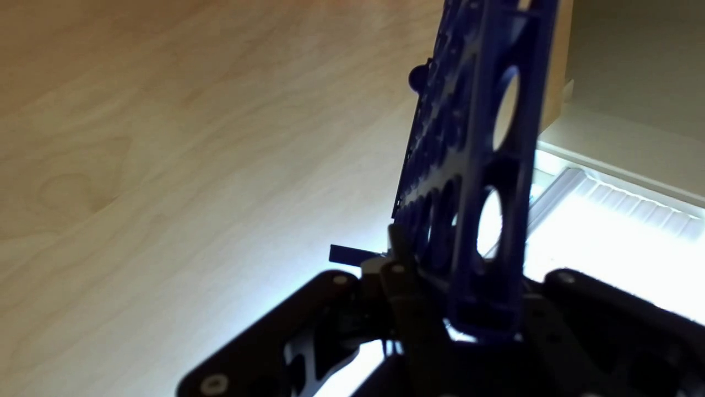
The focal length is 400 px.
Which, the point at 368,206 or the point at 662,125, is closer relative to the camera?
the point at 368,206

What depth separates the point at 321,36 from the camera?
1.135 ft

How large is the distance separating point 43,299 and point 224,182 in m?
0.147

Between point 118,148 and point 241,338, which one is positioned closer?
point 241,338

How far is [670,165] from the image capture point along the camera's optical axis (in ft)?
1.999

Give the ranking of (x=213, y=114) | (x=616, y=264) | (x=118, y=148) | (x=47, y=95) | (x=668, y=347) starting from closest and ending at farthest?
(x=668, y=347), (x=47, y=95), (x=118, y=148), (x=213, y=114), (x=616, y=264)

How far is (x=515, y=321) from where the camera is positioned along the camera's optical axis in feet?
0.285

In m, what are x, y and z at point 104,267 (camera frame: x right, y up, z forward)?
(-0.184, -0.048, 0.296)

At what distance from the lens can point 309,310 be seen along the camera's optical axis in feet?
0.348

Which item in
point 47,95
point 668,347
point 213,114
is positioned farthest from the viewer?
point 213,114

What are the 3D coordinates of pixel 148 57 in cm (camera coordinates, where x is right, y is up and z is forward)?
(-13.2, 9.2, 25.9)

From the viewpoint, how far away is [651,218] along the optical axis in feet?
2.045

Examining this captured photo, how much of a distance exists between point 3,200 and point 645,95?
0.864 metres

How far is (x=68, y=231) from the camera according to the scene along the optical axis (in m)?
0.269

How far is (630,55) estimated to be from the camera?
2.475ft

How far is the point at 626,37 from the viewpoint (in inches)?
30.74

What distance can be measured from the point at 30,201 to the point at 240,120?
0.149 metres

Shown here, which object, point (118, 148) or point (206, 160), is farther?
point (206, 160)

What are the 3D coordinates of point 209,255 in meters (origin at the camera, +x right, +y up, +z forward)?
(-0.129, -0.048, 0.358)

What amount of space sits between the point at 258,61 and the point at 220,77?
34 millimetres

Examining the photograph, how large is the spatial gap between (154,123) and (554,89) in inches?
24.27

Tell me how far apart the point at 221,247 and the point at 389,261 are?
26.6cm

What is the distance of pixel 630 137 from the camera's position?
657mm
